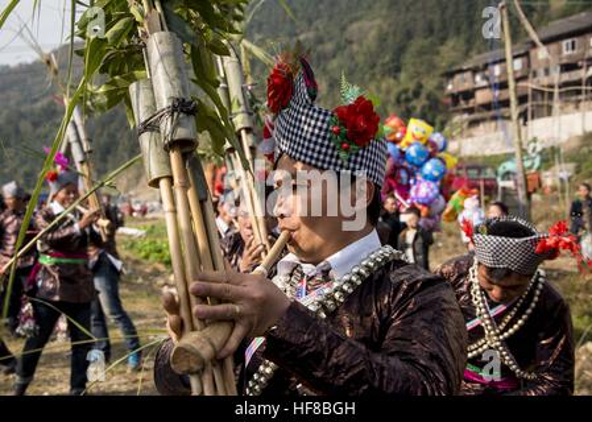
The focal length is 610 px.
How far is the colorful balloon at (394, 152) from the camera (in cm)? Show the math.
Endpoints: (391, 142), (397, 162)
Real size ≈ 32.5 cm
Size in pixels = √((397 - 391)² + (162 - 142)²) = 21 px
Depth = focal length × real size / size in pixels = 610 × 32.5 / 21 = 944.0 cm
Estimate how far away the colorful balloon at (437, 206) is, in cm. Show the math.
Endpoints: (444, 197), (431, 214)
Real size ≈ 32.0 cm
Size in pixels = √((444 - 431)² + (214 - 197)²) = 21 px
Depth = focal length × real size / size in pixels = 610 × 32.0 / 21 = 929.5 cm
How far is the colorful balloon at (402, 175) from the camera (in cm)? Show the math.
Endpoints: (403, 167), (403, 184)
Real size ≈ 26.1 cm
Size in pixels = 184 - 167 = 17 px
Depth = focal length × real size / size in pixels = 610 × 26.1 / 17 = 936.5 cm
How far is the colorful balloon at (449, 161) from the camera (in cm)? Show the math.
Endpoints: (442, 151), (454, 168)
Real size ≈ 35.9 cm
Size in pixels = √((454 - 442)² + (168 - 151)²) = 21 px
Depth = focal length × real size / size in pixels = 610 × 35.9 / 21 = 1042.8 cm
